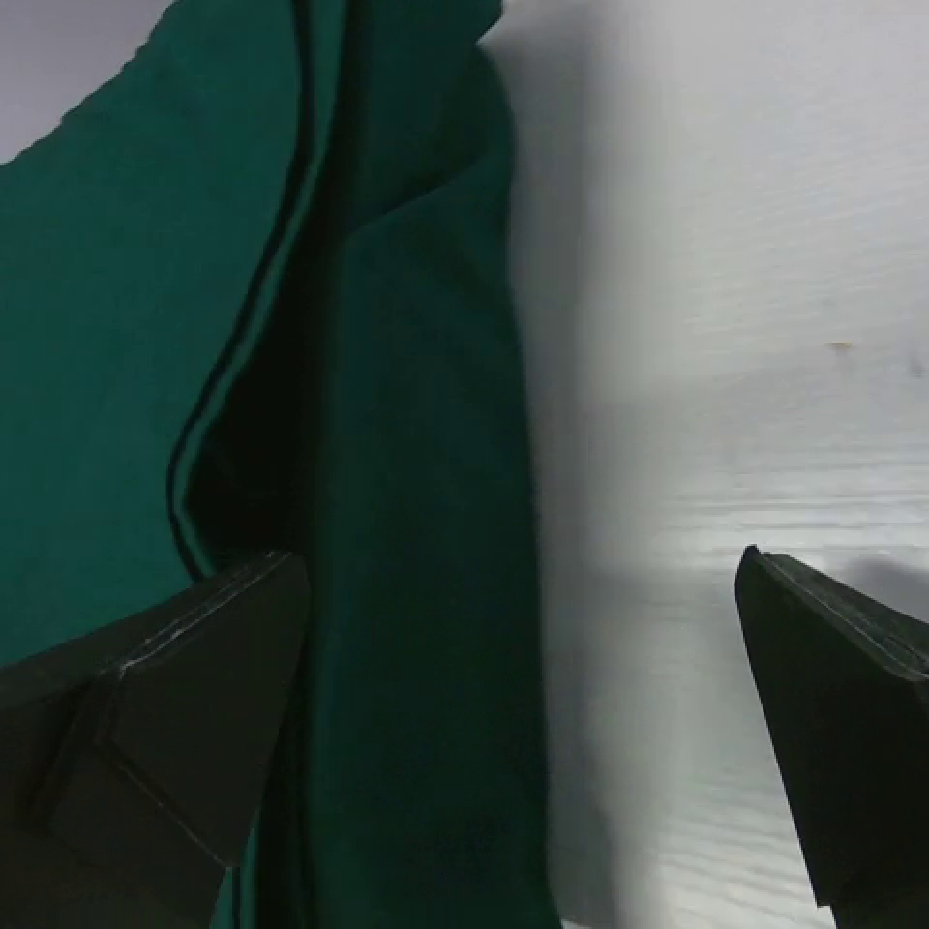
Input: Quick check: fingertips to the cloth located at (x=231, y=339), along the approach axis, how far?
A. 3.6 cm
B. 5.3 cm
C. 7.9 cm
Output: B
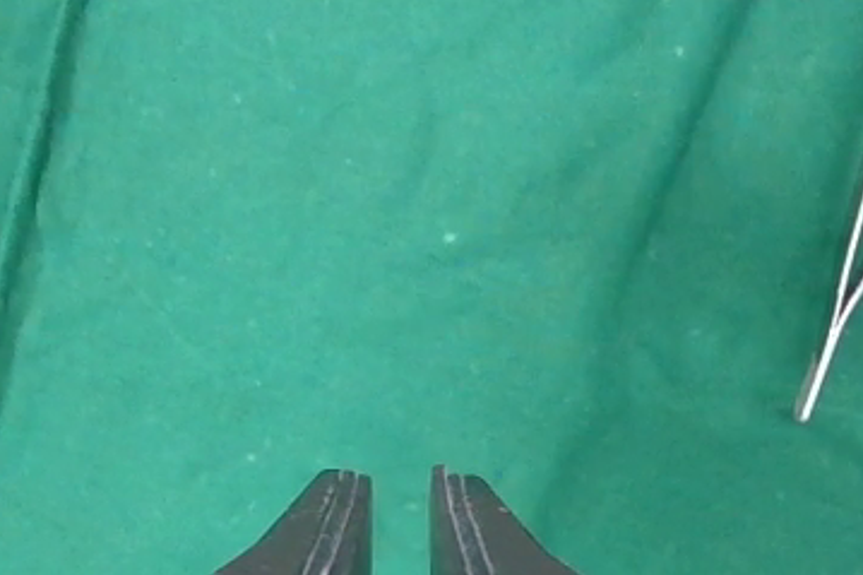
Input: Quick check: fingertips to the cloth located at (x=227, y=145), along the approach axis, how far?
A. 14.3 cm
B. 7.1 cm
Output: A
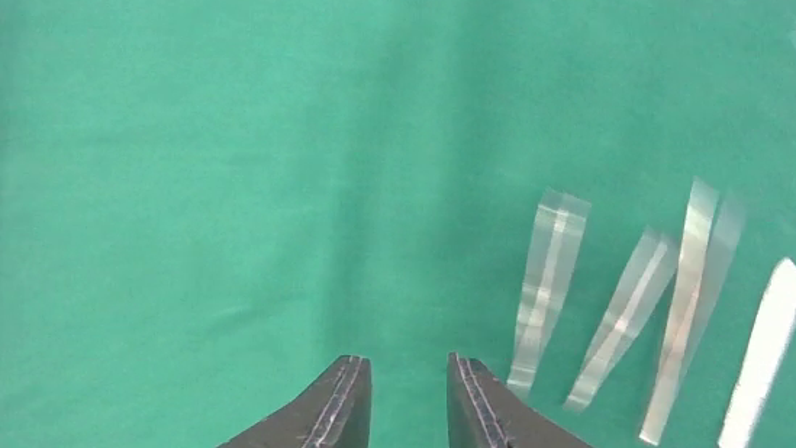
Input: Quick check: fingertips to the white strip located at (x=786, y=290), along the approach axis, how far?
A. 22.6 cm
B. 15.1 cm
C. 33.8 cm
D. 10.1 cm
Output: D
